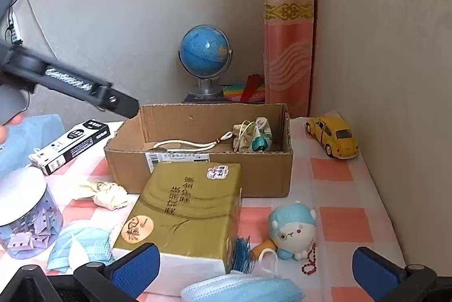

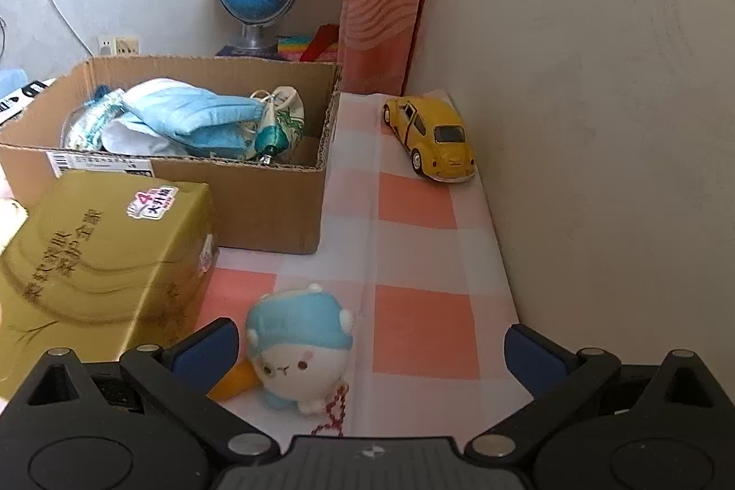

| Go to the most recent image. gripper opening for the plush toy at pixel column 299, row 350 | 4.4 centimeters |
